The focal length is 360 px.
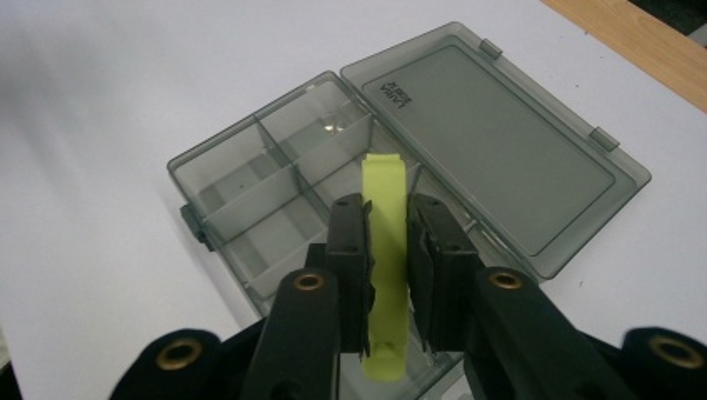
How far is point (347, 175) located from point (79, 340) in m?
0.201

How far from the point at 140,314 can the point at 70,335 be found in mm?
43

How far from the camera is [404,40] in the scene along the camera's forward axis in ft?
1.070

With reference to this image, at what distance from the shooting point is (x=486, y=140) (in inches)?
10.70

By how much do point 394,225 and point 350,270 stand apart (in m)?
0.026

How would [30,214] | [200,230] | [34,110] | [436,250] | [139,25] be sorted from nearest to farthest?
[436,250] → [200,230] → [30,214] → [34,110] → [139,25]

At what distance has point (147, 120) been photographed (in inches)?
11.47

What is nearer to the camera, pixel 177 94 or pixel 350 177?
pixel 350 177

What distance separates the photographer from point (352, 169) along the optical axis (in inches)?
10.62

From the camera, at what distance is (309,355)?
0.152 ft

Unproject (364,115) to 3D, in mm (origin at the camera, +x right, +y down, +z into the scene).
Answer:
(8, -58, 251)

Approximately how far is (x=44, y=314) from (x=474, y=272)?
27.9 centimetres

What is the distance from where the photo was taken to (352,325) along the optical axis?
0.230 ft

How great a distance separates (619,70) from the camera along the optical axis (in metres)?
0.308

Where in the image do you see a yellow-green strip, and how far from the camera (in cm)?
(386, 207), 9.2 cm

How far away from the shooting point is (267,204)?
9.49 inches

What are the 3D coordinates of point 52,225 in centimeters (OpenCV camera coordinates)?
(-21.3, 1.8, 25.4)

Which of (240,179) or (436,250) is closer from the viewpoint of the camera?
(436,250)
